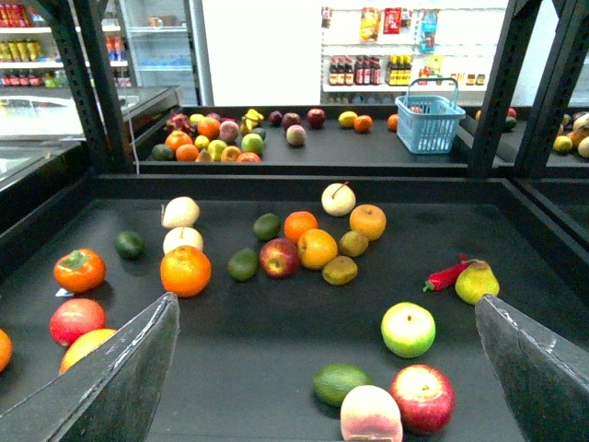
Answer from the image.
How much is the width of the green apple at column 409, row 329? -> Approx. 8.3 centimetres
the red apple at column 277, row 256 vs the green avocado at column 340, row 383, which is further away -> The red apple
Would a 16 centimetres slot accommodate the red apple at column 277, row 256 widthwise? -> Yes
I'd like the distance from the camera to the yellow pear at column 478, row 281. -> Approx. 65.7 centimetres
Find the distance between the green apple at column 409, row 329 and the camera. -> Approx. 56.1 centimetres
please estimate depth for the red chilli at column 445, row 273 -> Approx. 72.3 centimetres
